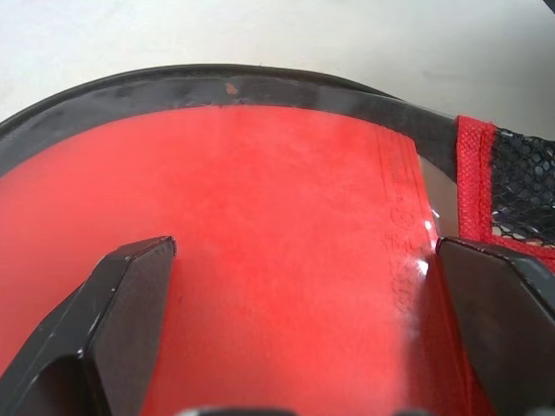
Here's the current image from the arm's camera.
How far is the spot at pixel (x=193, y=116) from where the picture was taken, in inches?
5.7 in from the camera.
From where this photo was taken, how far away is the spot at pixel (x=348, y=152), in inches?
Estimated at 5.1 in.
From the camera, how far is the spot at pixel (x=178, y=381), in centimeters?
8.7 cm, roughly.
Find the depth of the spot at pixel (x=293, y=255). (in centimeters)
Somewhere near 10.6 cm.
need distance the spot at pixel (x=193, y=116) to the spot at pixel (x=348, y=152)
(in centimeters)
About 5.7 cm apart.
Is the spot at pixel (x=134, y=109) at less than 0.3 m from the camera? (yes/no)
Yes
